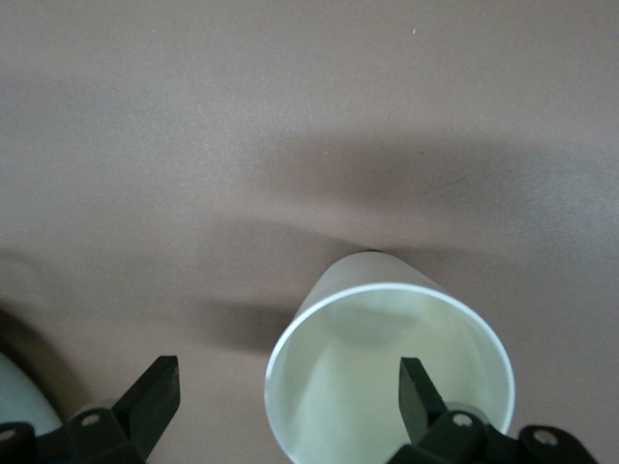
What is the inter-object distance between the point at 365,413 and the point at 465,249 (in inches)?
3.64

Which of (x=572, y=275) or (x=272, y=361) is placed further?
(x=572, y=275)

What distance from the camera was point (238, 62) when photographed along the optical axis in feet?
0.589

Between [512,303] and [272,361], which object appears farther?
[512,303]

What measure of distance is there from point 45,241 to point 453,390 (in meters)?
0.220

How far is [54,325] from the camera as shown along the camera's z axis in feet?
0.706

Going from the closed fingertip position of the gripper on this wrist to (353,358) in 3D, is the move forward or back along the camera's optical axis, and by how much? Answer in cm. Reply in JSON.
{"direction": "forward", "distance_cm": 2.7}

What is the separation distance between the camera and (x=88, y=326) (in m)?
0.214

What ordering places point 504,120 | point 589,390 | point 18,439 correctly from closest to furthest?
point 18,439
point 504,120
point 589,390

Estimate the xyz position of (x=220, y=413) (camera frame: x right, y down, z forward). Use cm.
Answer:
(-5.4, 10.4, 21.8)

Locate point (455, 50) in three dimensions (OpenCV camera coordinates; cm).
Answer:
(6.5, -8.5, 17.1)

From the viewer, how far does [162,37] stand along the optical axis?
180mm

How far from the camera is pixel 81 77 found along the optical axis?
0.613 feet

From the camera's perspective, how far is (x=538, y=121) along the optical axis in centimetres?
17.4

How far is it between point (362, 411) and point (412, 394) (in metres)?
0.039

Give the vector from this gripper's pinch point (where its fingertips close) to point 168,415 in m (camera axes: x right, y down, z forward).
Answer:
(-0.044, 0.006, -0.023)

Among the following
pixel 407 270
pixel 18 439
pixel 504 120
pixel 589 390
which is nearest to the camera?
pixel 18 439

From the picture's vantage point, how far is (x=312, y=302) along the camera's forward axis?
4.73 inches

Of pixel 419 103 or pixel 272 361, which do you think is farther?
pixel 419 103

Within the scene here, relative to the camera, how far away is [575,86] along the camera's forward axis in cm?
17.0

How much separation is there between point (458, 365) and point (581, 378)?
95 mm

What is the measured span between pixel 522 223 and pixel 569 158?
0.120 feet

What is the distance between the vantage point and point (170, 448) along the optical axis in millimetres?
226

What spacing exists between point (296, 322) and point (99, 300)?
15.1 cm

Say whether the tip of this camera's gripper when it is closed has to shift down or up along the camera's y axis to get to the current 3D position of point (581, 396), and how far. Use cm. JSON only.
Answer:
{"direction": "down", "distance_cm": 2.4}

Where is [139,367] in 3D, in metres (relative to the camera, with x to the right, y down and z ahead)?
(-0.100, 0.077, 0.216)

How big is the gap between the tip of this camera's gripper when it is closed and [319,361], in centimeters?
1.9
